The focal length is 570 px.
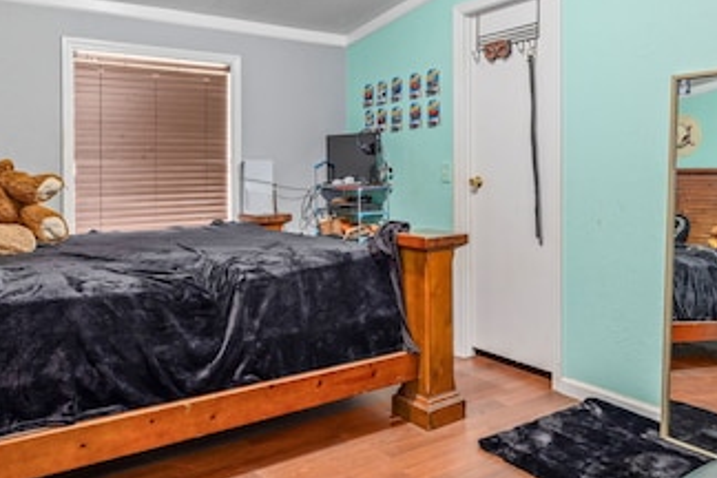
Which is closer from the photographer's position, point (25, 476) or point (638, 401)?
point (25, 476)

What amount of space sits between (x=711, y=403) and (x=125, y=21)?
368 centimetres

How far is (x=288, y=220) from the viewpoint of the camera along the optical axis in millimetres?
3849

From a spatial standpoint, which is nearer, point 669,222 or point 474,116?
point 669,222

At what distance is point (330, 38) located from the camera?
14.2 ft

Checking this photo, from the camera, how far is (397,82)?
3.95 m

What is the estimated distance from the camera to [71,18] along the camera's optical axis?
323 centimetres

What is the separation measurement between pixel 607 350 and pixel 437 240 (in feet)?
3.52

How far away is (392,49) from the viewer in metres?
3.96

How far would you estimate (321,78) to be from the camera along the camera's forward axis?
4336 millimetres

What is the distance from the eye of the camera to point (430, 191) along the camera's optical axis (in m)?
3.81

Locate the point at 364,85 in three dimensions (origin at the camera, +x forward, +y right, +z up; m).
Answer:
(4.29, 0.03, 1.22)

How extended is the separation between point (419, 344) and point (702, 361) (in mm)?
1143

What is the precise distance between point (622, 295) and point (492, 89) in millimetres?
1373

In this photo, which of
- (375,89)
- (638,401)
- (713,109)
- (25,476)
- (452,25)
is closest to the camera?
(25,476)

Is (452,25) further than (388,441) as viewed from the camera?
Yes

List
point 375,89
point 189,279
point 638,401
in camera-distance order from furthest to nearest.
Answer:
point 375,89 > point 638,401 > point 189,279

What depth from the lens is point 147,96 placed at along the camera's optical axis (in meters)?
3.60

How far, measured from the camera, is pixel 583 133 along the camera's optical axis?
111 inches

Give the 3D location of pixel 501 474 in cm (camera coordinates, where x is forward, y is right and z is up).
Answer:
(217, 51, -83)

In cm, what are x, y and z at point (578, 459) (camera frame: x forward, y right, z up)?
(229, 83, -81)

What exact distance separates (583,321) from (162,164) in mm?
2720

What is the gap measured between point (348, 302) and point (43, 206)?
156 centimetres
